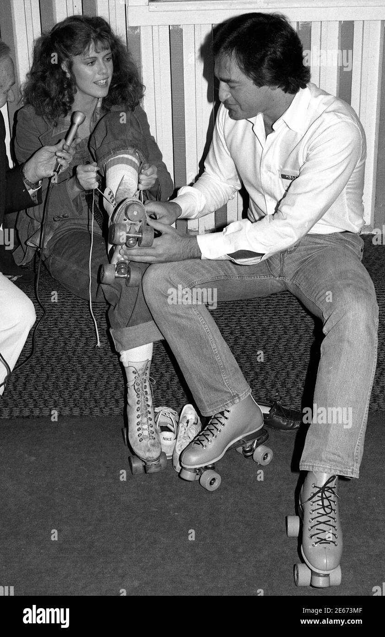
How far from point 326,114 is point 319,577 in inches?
44.3

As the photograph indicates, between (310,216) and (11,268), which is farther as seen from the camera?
(11,268)

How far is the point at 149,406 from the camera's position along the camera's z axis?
1.65 meters

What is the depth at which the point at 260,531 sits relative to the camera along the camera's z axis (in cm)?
144

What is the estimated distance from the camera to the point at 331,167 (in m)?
1.48

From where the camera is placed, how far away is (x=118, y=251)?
1.48 meters

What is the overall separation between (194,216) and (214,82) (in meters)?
0.84

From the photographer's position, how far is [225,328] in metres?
1.84

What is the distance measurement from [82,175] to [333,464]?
1.04 meters

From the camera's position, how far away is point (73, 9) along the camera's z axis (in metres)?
2.26

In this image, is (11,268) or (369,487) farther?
(11,268)

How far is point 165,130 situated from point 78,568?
1725 millimetres

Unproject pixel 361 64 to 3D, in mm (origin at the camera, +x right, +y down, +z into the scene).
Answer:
(661, -993, 2305)

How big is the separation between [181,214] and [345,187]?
0.47 m

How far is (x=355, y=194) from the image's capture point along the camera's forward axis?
1678mm

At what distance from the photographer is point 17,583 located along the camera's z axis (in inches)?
51.0

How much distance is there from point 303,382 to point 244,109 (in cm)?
85

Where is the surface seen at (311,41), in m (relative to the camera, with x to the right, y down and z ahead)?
(0.46, -1.07, 2.28)

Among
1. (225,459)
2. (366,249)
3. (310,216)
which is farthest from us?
(366,249)

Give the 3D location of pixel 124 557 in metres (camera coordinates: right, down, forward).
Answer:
(-0.16, 0.56, 1.37)

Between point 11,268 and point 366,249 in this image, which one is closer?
point 11,268

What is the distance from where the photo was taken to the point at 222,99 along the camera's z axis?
1588mm
